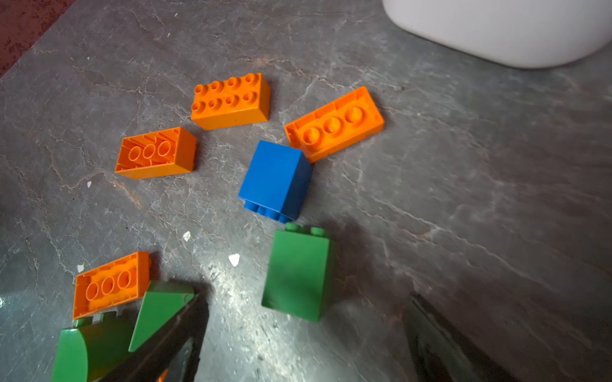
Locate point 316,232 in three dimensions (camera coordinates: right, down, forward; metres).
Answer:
(0.008, 0.025, 0.121)

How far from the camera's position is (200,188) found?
0.607 ft

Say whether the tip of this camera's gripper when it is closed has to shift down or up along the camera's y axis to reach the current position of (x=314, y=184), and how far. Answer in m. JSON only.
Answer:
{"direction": "up", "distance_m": 0.051}

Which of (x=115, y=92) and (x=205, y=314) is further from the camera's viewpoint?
(x=115, y=92)

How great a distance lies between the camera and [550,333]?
105 mm

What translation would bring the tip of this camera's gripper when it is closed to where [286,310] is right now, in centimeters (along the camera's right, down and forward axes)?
(-0.7, 1.0, 1.7)

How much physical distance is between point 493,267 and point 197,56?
0.989 feet

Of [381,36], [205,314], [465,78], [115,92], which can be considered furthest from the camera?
[115,92]

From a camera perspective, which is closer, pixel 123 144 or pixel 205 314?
pixel 205 314

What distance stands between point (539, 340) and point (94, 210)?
13.54 inches

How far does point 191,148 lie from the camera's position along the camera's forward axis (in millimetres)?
189

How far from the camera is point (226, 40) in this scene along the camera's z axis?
0.227m

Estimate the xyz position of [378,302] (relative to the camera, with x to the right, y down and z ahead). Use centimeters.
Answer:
(4.5, 6.5, 12.8)

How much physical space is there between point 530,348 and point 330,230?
11.2cm

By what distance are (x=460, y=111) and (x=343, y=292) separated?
136 millimetres

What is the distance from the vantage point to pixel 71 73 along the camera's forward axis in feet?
0.973

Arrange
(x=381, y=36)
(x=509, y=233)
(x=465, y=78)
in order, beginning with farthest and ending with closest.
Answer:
(x=381, y=36), (x=465, y=78), (x=509, y=233)

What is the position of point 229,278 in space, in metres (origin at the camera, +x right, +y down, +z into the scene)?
(-0.053, 0.063, 0.157)

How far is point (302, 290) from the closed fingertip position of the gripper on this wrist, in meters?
0.017

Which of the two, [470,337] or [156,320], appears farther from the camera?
[156,320]

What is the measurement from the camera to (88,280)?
0.594 ft

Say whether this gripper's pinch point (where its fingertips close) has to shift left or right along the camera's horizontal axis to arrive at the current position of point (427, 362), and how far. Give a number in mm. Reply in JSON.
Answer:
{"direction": "right", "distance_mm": 47}

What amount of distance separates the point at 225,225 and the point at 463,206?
0.535 feet

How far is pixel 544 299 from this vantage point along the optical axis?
4.27 inches

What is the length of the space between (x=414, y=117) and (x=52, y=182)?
1.237 ft

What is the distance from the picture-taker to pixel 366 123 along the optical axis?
14.5 cm

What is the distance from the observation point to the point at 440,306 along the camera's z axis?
119 millimetres
